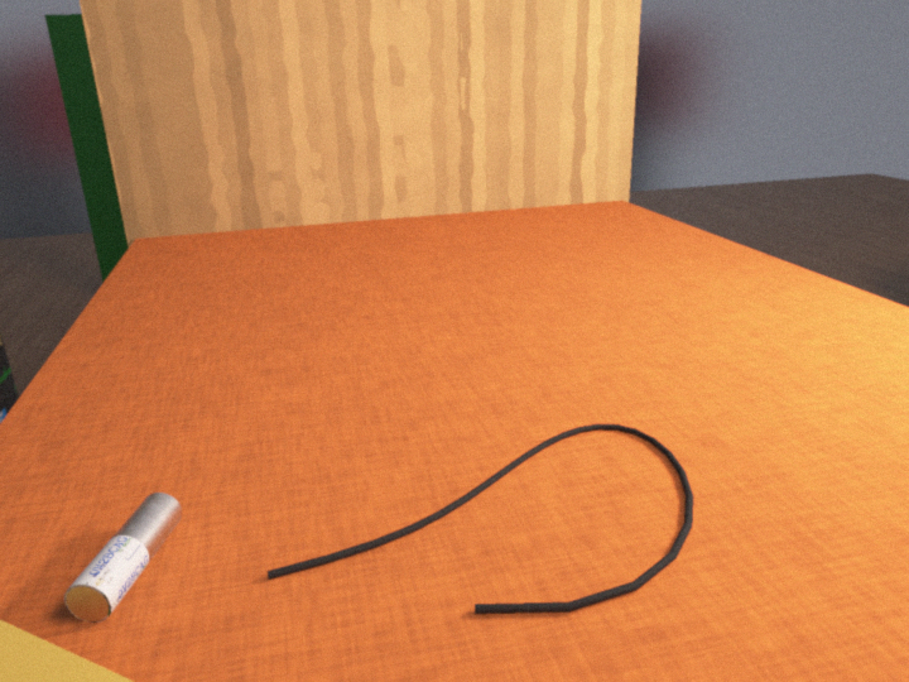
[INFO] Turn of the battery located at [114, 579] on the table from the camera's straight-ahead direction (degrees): 6
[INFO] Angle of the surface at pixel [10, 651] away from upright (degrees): 90
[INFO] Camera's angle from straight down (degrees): 68
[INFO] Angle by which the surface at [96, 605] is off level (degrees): 90
